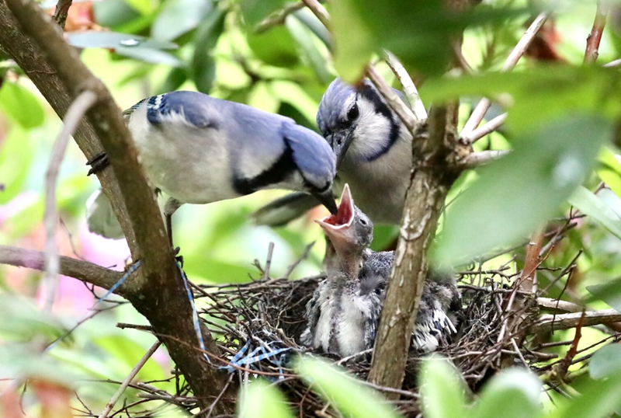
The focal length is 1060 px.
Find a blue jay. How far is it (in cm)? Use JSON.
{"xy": [224, 150], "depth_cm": 76.5}
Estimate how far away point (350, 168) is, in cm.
101.3
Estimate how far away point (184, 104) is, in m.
0.78
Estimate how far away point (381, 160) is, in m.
1.00
